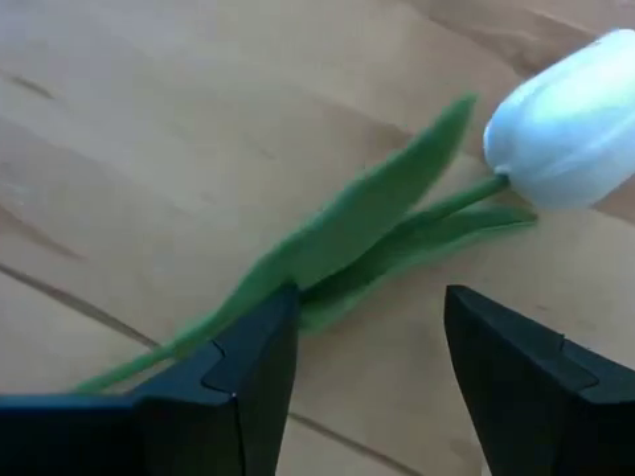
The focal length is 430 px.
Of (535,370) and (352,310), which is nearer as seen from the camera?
(535,370)

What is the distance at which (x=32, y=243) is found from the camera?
0.139 metres

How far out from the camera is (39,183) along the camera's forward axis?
13.9cm

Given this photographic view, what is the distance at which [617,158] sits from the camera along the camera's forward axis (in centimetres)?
8.6

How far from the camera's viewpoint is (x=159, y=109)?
0.133 m

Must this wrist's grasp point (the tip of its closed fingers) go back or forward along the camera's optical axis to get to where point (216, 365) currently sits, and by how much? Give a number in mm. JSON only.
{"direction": "back", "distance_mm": 43}

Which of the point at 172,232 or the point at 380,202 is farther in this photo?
the point at 172,232

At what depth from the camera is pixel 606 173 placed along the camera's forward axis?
3.44 inches

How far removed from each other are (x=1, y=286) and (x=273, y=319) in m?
0.107

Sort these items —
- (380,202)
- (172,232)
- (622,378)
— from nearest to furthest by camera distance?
1. (622,378)
2. (380,202)
3. (172,232)

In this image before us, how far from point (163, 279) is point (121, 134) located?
0.153ft

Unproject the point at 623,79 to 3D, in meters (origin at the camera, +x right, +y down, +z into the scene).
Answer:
(0.063, -0.033, 0.084)

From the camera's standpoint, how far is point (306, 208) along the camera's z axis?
0.410 feet

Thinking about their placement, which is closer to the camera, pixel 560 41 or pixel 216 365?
pixel 216 365

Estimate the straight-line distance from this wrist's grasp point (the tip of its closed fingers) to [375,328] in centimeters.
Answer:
1.5

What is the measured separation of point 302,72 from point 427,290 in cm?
7.3

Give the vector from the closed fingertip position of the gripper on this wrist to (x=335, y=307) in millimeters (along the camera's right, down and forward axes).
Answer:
(-12, 1, 9)

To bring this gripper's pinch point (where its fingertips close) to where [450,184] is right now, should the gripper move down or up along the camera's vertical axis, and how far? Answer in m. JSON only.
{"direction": "up", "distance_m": 0.032}

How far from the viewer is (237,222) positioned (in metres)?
0.128

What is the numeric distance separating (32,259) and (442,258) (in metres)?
0.125

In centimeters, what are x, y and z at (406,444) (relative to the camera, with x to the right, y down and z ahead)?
(2.5, 5.8, 11.9)

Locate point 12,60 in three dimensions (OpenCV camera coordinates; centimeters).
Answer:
(-9.7, -5.7, 14.1)

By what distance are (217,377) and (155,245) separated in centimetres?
8.0

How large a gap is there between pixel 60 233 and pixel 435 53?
12.6cm

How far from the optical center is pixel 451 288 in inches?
3.99

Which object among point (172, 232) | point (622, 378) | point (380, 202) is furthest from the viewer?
point (172, 232)

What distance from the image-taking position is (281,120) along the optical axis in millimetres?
127
